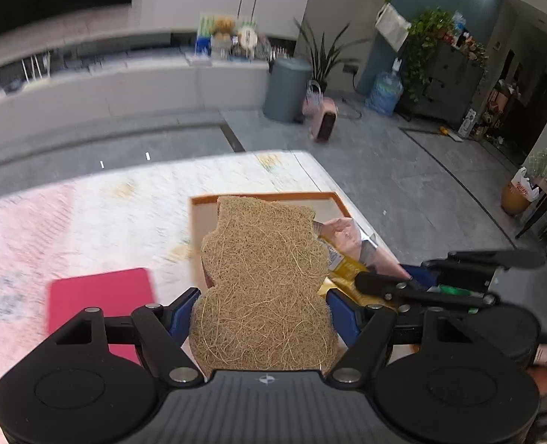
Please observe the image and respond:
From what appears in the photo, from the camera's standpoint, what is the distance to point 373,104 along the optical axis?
2.20 m

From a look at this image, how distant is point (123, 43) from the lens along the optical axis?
123.4 cm

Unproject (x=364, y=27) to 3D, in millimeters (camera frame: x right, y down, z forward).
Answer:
(731, -1559, 1733)

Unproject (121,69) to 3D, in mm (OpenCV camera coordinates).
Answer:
(-807, -825, 1164)

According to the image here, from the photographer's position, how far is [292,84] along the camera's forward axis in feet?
4.75

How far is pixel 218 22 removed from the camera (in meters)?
1.33

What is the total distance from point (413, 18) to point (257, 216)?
2.68 meters

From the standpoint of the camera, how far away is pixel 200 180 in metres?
0.51

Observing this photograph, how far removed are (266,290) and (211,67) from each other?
157.2 centimetres

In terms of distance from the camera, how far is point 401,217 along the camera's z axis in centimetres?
122.8

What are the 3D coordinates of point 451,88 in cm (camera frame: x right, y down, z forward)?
(181.0, -136.6, 215.3)

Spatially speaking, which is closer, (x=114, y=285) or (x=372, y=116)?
(x=114, y=285)

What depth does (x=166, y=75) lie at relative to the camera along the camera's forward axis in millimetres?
1286

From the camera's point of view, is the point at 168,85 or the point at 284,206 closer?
the point at 284,206

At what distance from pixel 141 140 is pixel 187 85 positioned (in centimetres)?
44.2

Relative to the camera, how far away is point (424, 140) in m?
2.07

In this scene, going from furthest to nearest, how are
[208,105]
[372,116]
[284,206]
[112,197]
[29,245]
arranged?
[372,116]
[208,105]
[112,197]
[29,245]
[284,206]

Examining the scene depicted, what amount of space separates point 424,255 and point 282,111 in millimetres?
1123

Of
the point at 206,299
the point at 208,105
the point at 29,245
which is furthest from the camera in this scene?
the point at 208,105

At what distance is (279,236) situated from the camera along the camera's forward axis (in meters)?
0.15

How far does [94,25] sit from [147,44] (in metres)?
0.38

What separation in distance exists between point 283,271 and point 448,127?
336.6 cm

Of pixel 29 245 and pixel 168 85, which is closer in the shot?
pixel 29 245
